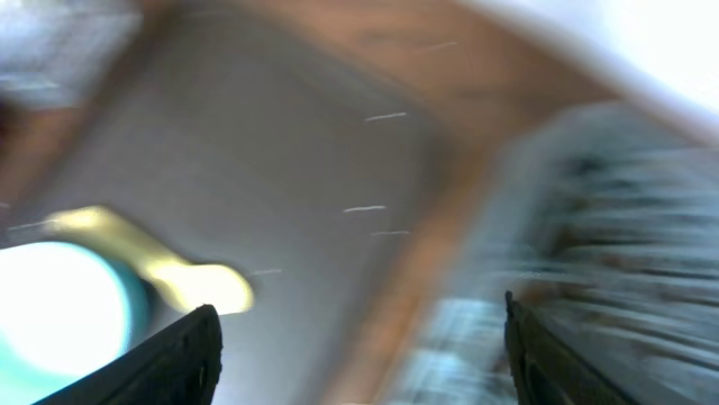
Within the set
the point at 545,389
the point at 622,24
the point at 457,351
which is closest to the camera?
the point at 545,389

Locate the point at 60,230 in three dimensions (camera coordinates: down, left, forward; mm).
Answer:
(25, 251, 306)

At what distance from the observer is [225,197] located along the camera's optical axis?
316mm

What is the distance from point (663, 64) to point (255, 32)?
37.8cm

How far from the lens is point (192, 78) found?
0.329 meters

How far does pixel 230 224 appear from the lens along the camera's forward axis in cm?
31.3

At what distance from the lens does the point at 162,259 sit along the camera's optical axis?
305mm

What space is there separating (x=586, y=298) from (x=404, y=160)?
193 mm

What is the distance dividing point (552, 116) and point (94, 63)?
15.70 inches

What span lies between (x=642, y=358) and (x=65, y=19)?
20.84 inches

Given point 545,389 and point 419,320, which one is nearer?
point 545,389

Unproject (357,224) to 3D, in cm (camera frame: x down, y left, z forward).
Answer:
(2.1, -0.2, 31.6)

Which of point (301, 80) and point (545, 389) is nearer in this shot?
point (545, 389)

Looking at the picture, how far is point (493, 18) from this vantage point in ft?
1.149

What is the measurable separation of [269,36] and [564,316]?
0.358m

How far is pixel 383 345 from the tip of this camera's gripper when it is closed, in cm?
22.6

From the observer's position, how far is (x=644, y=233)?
1.018ft

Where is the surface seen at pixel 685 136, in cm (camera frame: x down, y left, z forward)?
(-5.0, -25.7, 28.1)

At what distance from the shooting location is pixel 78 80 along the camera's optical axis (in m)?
0.285

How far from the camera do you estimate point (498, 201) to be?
1.062 ft

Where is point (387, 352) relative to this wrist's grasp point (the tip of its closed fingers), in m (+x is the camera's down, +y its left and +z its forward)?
(0.091, -0.026, 0.207)

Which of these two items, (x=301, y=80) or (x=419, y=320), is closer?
(x=419, y=320)

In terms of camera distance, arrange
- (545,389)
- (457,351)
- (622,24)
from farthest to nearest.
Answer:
(622,24)
(457,351)
(545,389)

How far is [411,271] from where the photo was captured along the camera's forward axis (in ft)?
1.024

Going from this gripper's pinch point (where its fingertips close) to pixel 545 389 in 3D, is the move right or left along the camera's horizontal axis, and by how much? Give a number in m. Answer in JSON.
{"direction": "right", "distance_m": 0.037}

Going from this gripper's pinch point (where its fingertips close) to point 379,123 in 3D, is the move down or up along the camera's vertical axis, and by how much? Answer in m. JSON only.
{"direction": "up", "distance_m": 0.105}

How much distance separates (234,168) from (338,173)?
92 mm
